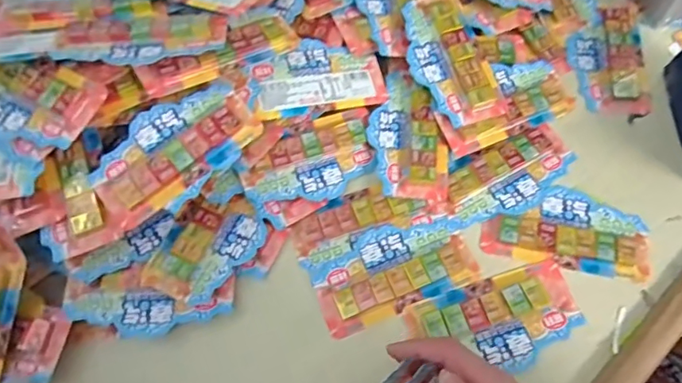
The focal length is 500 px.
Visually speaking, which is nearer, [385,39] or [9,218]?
[9,218]

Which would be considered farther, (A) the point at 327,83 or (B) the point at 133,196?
(A) the point at 327,83

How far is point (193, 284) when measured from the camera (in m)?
0.435

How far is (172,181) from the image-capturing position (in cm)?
42.5

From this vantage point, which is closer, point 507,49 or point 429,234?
point 429,234

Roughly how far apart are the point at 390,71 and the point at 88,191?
31.5 cm

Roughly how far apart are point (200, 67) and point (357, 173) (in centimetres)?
17.6

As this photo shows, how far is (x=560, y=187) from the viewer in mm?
484

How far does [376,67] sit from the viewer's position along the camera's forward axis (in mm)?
527

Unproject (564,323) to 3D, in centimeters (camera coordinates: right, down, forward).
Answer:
(19.2, 11.3, 43.2)

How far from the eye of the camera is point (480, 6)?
0.547 metres

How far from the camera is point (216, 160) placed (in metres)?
0.438

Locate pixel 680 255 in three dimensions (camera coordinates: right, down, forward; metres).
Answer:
(0.303, 0.057, 0.448)

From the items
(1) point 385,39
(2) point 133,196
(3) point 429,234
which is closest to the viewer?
(2) point 133,196

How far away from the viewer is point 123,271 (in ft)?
1.450

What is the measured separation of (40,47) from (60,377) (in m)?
0.280

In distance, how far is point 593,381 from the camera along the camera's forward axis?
0.412 metres

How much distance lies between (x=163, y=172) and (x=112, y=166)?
47mm

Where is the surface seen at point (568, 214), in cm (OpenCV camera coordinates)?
(21.5, 2.1, 47.5)

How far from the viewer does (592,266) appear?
1.487ft

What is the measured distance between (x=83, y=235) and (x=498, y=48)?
0.440m

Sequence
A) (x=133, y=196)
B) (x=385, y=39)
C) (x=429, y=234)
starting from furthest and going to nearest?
(x=385, y=39) → (x=429, y=234) → (x=133, y=196)

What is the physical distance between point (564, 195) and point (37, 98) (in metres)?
0.475
